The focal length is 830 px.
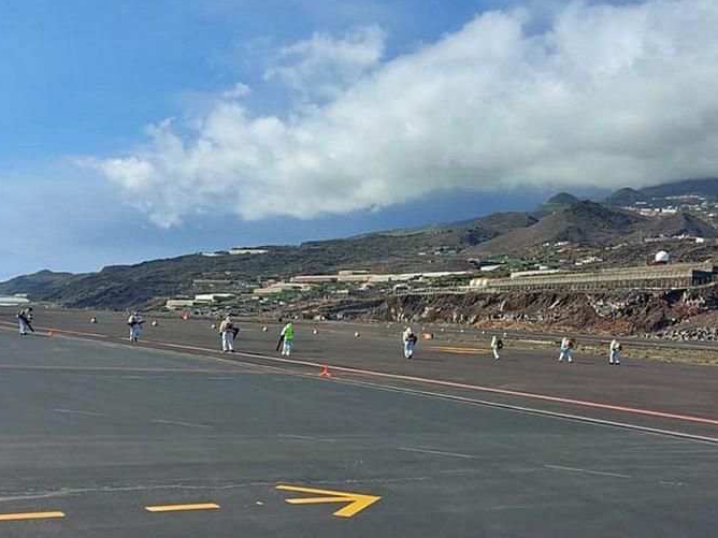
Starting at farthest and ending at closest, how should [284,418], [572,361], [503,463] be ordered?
1. [572,361]
2. [284,418]
3. [503,463]

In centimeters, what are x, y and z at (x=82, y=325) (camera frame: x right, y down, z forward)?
(-2377, 494, 7143)

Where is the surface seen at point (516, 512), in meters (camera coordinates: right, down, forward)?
(1.68, 2.61, 8.79)

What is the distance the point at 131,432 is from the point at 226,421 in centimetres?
226

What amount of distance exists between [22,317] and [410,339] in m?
23.5

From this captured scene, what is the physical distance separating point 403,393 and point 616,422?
659 cm

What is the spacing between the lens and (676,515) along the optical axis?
895 centimetres

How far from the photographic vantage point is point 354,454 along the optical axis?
12.1m

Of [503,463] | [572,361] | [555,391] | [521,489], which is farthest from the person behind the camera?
[572,361]

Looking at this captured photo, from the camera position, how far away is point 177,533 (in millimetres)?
7527

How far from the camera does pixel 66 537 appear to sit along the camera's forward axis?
7.24 m

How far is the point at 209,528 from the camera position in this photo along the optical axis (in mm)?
7729

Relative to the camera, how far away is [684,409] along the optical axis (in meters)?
21.6

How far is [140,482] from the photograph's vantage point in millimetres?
9581

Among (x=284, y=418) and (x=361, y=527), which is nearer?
(x=361, y=527)

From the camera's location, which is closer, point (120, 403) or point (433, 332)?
point (120, 403)

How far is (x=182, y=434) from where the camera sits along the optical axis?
13.5 metres

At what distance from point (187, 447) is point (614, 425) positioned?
9449 millimetres

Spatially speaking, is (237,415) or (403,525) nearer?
(403,525)

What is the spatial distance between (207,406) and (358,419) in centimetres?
343

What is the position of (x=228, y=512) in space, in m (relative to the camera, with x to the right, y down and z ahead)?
(-1.32, 2.48, 8.37)

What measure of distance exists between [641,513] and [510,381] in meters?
19.9

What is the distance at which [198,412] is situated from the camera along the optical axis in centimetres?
1647
